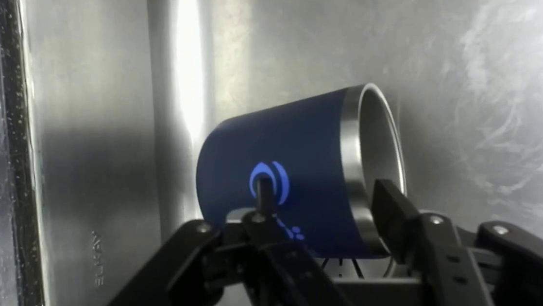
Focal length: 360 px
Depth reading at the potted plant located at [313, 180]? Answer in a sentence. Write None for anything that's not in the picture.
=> None
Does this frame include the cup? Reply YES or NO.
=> YES
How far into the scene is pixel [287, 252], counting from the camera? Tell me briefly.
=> 9.8 centimeters or so.
